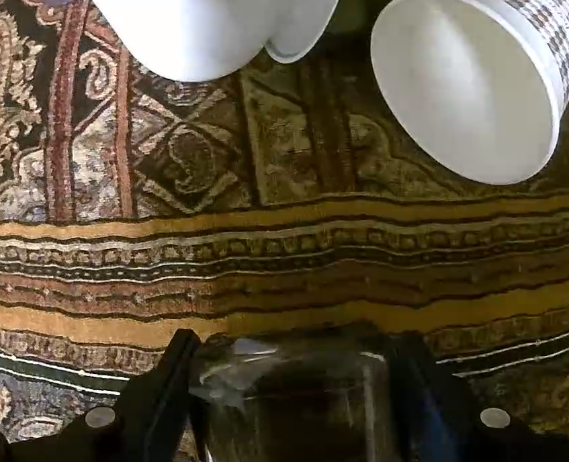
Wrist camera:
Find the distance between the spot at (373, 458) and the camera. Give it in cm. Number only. 8.8
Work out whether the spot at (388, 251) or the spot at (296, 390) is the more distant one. spot at (388, 251)
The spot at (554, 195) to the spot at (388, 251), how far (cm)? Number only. 8.4
